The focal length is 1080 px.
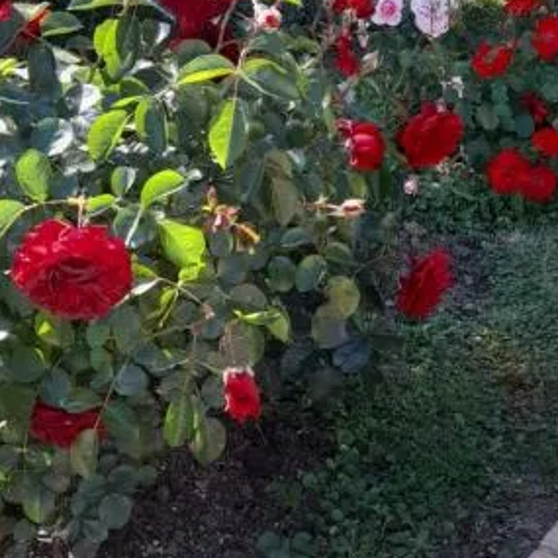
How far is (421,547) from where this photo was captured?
1748 millimetres

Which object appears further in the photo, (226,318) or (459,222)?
(459,222)

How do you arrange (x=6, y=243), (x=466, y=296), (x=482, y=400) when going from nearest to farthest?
(x=6, y=243)
(x=482, y=400)
(x=466, y=296)

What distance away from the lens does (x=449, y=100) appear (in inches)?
120

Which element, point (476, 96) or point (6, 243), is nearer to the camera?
point (6, 243)

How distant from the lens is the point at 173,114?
157 cm

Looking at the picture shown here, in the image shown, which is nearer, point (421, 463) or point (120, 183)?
point (120, 183)

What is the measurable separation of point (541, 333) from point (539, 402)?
0.98 feet

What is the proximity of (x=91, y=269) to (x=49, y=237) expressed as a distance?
7cm

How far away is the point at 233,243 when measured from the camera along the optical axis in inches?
59.4

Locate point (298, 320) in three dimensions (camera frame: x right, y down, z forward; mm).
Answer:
(33, 68, 1807)

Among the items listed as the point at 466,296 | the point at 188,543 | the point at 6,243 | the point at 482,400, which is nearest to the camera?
the point at 6,243

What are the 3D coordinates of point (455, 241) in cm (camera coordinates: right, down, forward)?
(48, -10, 294)

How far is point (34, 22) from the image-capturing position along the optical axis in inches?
68.6

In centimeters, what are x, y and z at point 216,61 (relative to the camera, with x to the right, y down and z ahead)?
(-9, -30, 145)

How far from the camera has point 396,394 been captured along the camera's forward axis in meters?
2.12

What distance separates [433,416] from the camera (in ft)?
6.78

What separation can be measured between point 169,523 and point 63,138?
0.68 metres

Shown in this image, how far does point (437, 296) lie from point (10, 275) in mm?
750

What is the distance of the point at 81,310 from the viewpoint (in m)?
1.24

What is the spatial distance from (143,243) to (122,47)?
1.48 feet

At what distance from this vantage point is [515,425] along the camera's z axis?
2.08 meters

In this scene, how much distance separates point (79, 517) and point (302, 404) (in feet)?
1.81
